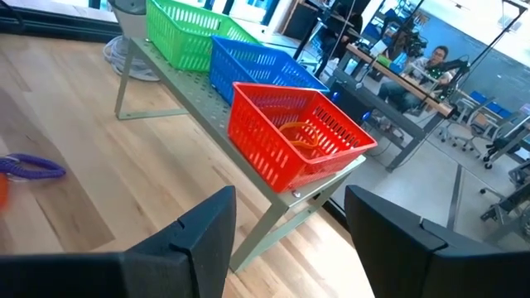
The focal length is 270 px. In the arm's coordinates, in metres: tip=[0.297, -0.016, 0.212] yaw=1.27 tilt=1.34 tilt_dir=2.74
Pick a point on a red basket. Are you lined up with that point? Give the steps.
Red basket: at (269, 106)
Going straight down, the gripper lands: below the image
Error right in the image ≈ 0.012 m
Error up in the image ≈ 0.203 m
Image right, in the arm's axes = (cos(yaw), sin(yaw)) = (cos(1.27), sin(1.27)) = (0.296, 0.955)
Image up, in the arm's axes = (-sin(yaw), cos(yaw)) = (-0.955, 0.296)
Move = error right · image right + error up · image up = 0.012 · (0.296, 0.955) + 0.203 · (-0.955, 0.296) = (-0.190, 0.072) m
Target = tip + move = (0.297, -0.016) + (-0.190, 0.072) = (0.107, 0.056) m
Length of the move = √((-0.190)² + 0.072²) = 0.203 m
Lined up (within 0.02 m)? 0.203 ≥ 0.02, so no
